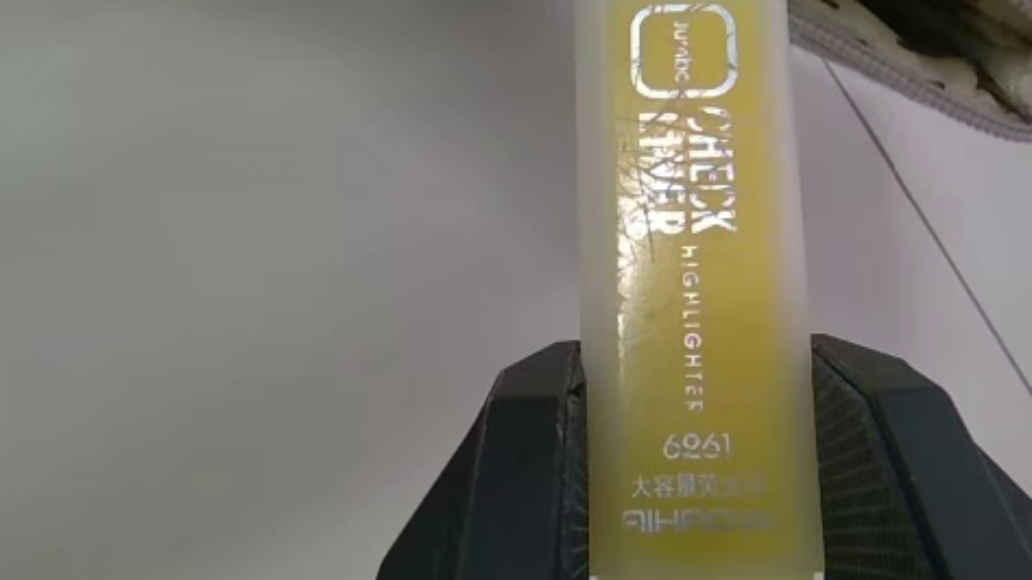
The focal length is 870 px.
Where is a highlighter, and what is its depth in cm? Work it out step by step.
Location: (694, 219)
Edge pixels: (581, 212), (799, 203)
Apparent span = sqrt((799 - 581)^2 + (212 - 203)^2) = 218 px
Physical span ≈ 2.3 cm
Depth = focal length * physical span / apparent span = 870 * 2.3 / 218 = 9.2 cm
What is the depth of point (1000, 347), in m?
0.250
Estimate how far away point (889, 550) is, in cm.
6.7
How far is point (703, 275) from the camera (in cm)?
9.0
